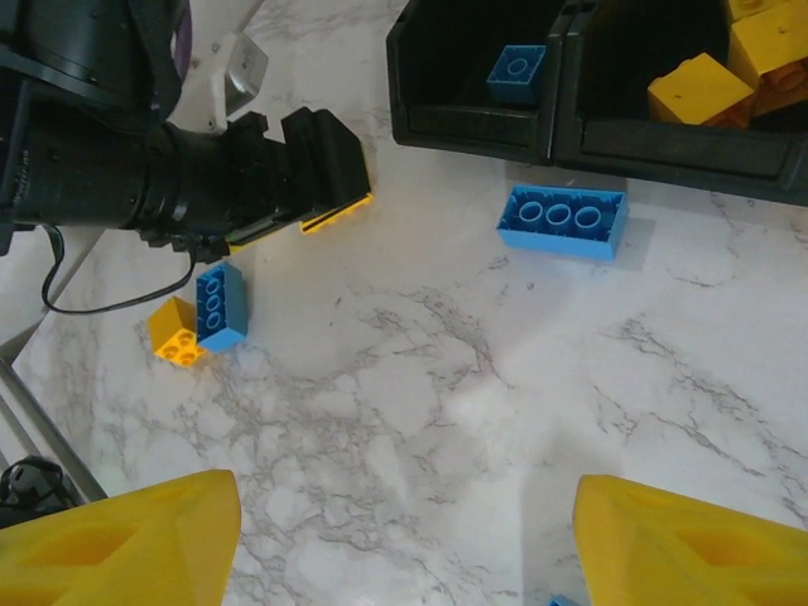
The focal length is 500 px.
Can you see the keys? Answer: no
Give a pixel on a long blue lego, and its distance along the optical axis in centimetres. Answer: (562, 220), 28.1 cm
